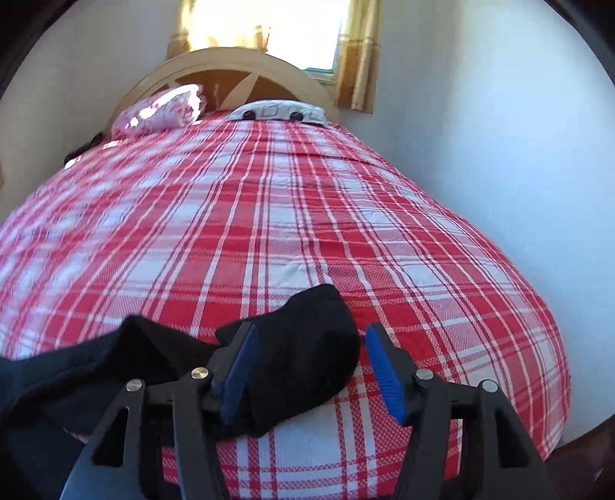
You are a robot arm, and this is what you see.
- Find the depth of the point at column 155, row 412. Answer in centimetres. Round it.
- 6 centimetres.
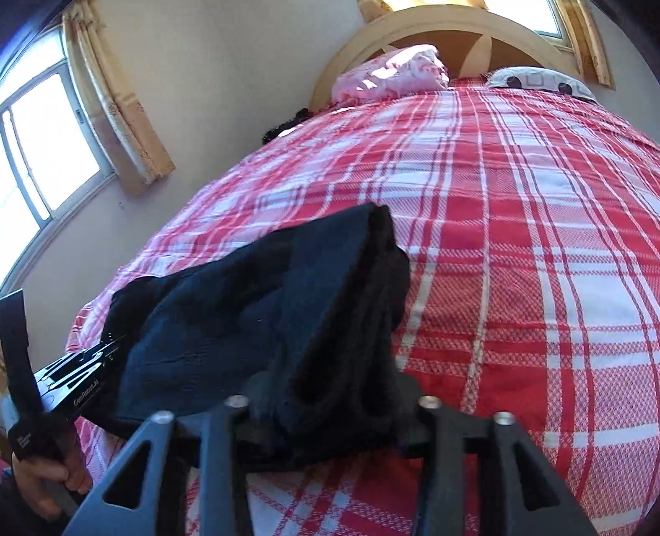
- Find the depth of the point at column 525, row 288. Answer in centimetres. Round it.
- 12 centimetres.
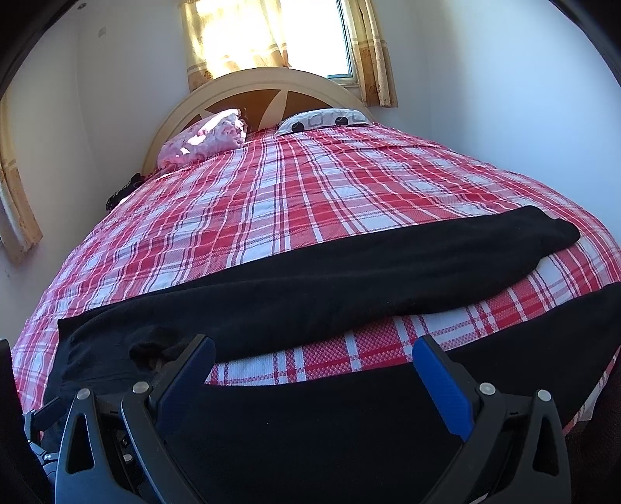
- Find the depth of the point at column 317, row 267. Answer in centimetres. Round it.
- 24 centimetres.
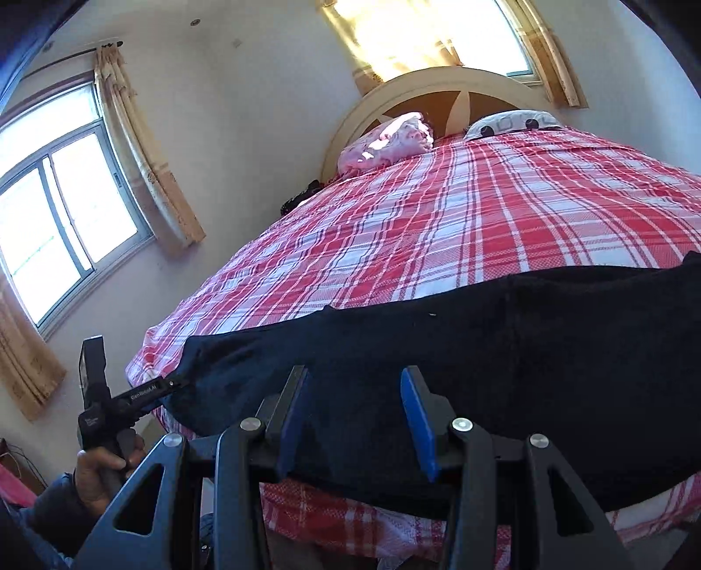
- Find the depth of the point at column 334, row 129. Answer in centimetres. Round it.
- 166 centimetres.
